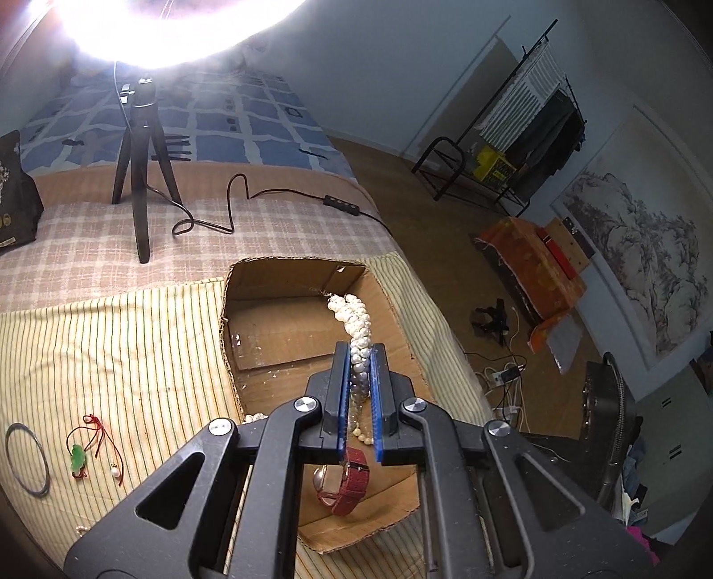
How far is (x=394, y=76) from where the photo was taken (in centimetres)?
138.6

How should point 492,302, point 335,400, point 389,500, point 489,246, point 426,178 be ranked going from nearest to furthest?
1. point 335,400
2. point 389,500
3. point 492,302
4. point 489,246
5. point 426,178

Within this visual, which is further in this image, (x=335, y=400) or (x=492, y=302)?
(x=492, y=302)

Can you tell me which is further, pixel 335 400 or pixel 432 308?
pixel 432 308

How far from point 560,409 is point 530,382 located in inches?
14.18

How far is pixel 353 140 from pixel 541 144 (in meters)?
1.440

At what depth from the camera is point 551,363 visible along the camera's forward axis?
1.290 m

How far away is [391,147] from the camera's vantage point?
6.245 ft

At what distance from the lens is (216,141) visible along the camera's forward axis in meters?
0.478

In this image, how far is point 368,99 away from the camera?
149.4cm

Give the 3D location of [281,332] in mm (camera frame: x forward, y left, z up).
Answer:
(281, 81, -54)

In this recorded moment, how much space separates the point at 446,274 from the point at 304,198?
0.926 m

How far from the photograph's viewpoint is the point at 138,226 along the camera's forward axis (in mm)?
233

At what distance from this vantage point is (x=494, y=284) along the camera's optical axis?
1441 mm

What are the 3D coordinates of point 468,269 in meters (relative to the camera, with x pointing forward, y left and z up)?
(1.378, -0.585, 0.065)

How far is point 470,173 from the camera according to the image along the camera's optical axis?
1829 mm

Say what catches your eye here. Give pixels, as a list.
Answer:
- twisted pearl necklace [354,320]

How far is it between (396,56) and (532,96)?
99.8cm
